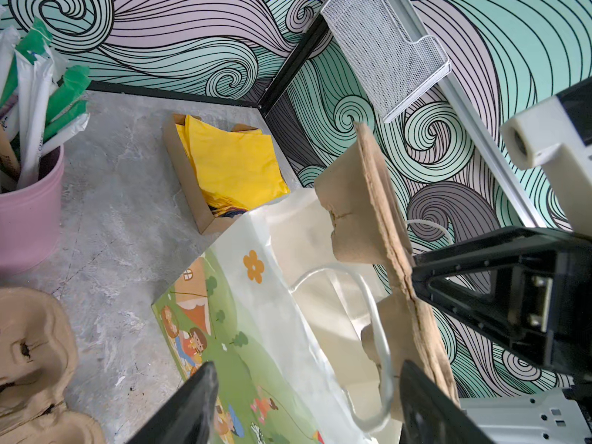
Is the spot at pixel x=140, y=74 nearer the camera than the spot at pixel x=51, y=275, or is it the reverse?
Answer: The spot at pixel x=51, y=275.
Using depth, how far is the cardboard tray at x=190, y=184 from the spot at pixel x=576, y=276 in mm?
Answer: 476 mm.
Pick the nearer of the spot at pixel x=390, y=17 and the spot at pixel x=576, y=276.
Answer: The spot at pixel x=576, y=276.
